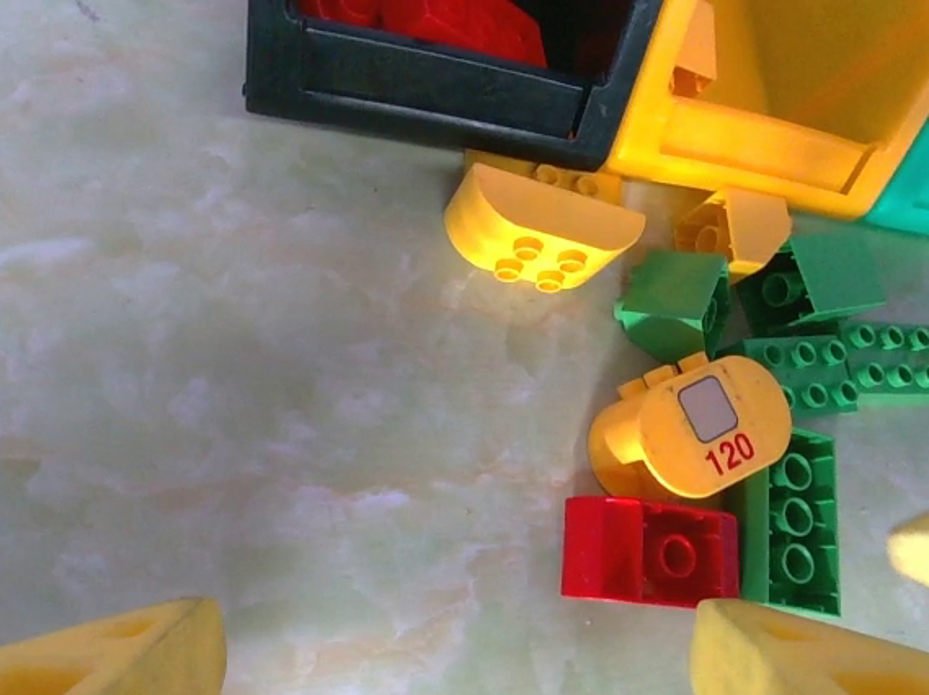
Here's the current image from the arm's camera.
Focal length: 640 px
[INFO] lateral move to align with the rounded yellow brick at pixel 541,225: 2.6 centimetres to the right
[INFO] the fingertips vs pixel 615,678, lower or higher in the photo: higher
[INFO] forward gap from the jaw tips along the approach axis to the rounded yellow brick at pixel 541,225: 13.7 centimetres
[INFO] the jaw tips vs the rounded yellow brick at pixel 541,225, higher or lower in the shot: lower
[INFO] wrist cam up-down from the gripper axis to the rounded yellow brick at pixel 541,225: 1.8 centimetres up
